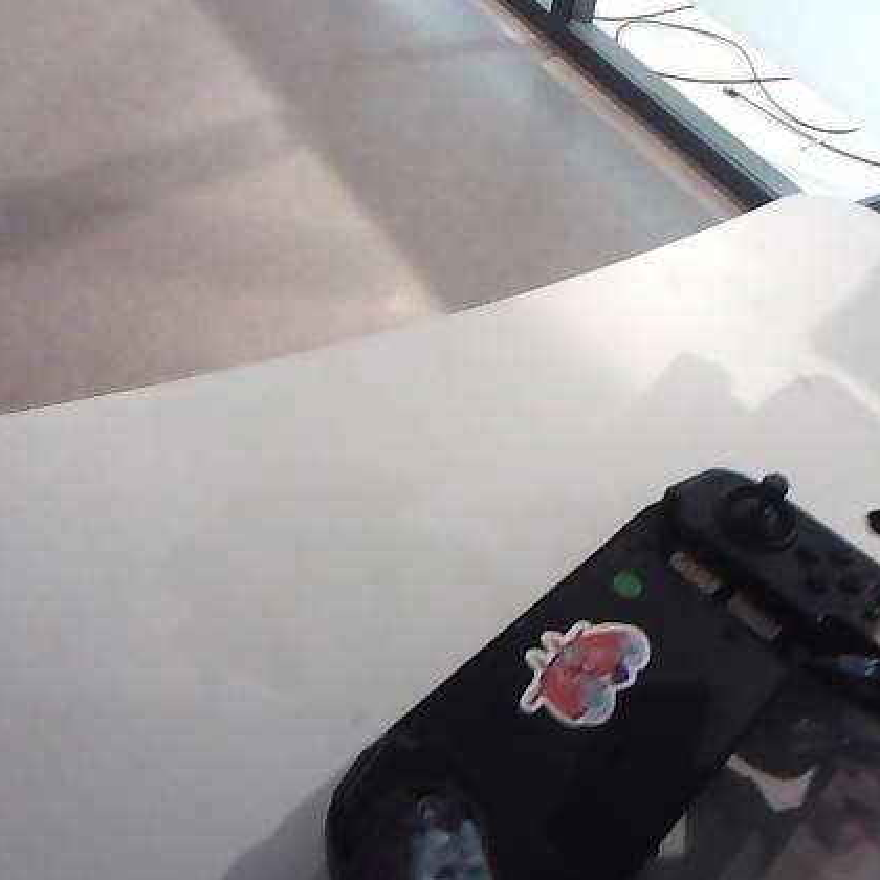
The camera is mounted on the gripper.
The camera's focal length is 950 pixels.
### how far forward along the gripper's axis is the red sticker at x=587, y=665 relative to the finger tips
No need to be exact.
about 7 in

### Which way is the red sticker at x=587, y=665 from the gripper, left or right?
right

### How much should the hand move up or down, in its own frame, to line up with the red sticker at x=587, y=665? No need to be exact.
down by 5 in

